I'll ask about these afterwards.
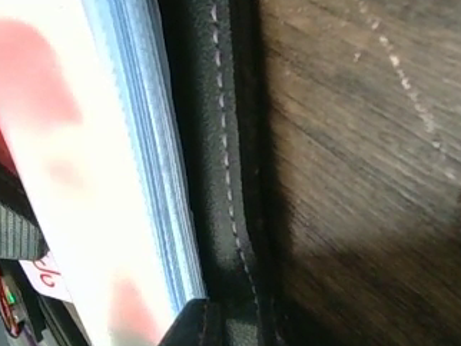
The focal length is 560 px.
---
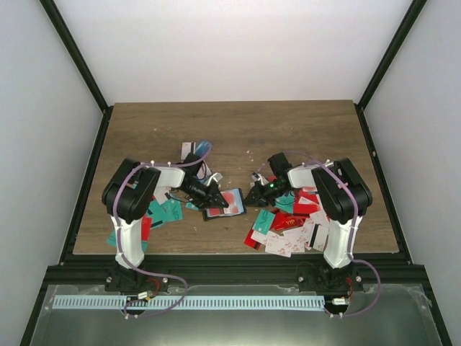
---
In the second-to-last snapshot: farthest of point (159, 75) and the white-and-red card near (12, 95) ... The white-and-red card near (12, 95)
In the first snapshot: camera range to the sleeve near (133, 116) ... 83 millimetres
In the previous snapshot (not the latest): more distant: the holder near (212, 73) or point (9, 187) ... Point (9, 187)
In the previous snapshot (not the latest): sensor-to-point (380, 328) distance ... 76 millimetres
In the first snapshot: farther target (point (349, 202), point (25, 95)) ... Point (25, 95)
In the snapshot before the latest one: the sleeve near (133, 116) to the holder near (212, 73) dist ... 15 millimetres
